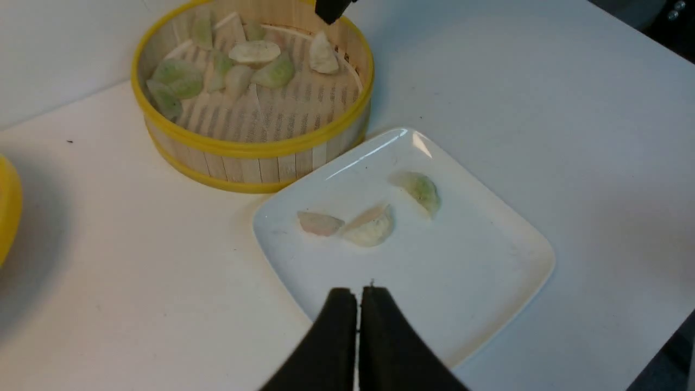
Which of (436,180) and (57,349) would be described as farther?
(436,180)

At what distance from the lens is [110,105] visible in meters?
0.584

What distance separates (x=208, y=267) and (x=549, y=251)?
0.336m

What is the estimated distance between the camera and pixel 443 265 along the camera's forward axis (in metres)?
0.485

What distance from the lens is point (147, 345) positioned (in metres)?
0.420

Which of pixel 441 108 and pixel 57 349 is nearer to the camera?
pixel 57 349

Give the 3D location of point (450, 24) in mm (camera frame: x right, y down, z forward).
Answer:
(150, -264, 732)

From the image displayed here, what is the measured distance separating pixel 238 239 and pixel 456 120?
308 mm

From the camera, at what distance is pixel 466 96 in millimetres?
641

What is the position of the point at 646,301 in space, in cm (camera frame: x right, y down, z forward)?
(28.9, 9.8, 48.1)

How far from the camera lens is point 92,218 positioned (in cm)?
49.0

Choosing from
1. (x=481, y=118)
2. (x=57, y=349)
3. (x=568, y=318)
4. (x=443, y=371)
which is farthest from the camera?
(x=481, y=118)

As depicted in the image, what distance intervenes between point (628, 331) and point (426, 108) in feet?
1.087

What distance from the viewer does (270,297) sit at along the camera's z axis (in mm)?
453

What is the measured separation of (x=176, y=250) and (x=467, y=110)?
1.268ft

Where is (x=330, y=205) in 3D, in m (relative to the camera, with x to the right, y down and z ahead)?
(-0.021, 0.003, 0.517)

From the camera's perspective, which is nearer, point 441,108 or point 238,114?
point 238,114

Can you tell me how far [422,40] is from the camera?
0.706 meters

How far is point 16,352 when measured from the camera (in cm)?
40.9

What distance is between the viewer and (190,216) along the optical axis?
0.500 metres

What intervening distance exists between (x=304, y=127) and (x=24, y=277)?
0.306 metres

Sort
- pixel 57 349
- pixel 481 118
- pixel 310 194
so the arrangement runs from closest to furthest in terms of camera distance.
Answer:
1. pixel 57 349
2. pixel 310 194
3. pixel 481 118

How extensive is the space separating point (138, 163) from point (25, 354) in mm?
215
